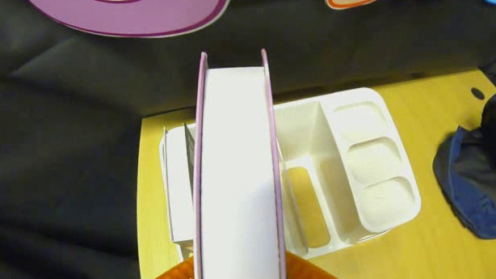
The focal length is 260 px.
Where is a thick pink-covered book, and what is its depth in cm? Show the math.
Position in the image: (238, 210)
Edge pixels: (195, 222), (281, 218)
Apparent size = sqrt((281 - 195)^2 + (222 - 218)^2) = 86 px
Actual size ≈ 3.7 cm
Depth = focal length * actual size / apparent size = 260 * 3.7 / 86 = 11.2 cm
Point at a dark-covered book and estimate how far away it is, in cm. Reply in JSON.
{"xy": [179, 189], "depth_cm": 25.9}
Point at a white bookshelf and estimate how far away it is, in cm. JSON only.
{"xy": [329, 170], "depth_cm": 40.0}
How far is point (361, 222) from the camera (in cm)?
29.8
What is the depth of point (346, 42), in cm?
38.7
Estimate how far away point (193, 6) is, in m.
0.214
